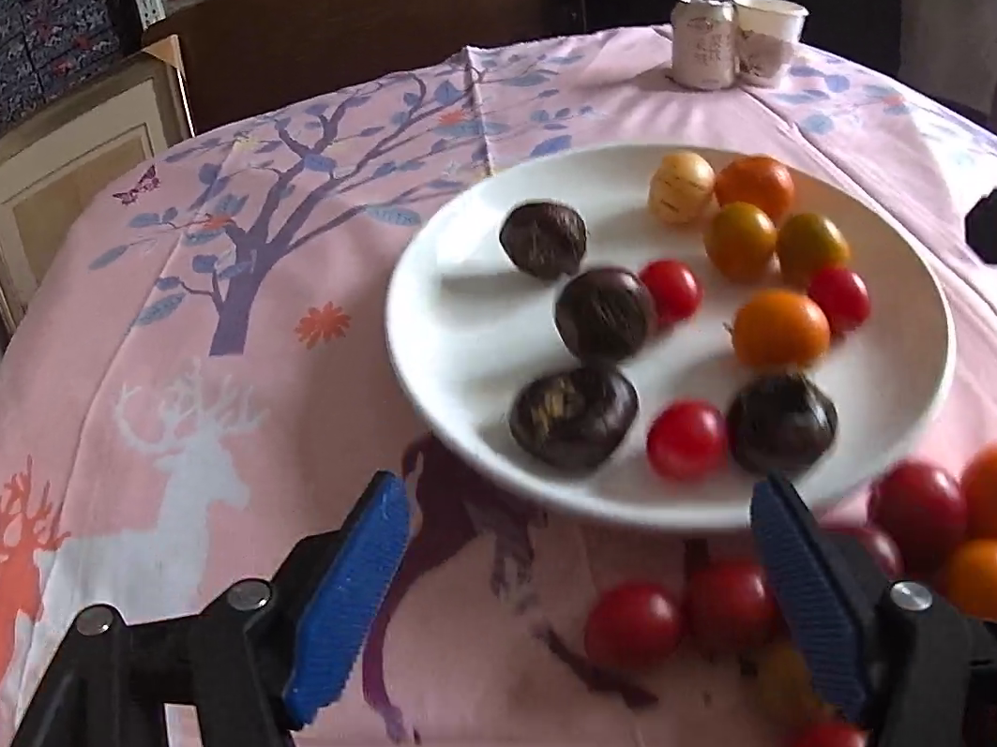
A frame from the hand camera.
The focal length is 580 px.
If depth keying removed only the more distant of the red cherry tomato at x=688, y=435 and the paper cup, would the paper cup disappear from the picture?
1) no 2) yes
2

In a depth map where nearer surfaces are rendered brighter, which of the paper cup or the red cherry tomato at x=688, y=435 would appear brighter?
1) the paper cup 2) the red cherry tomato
2

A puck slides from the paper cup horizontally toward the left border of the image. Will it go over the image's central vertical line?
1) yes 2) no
1

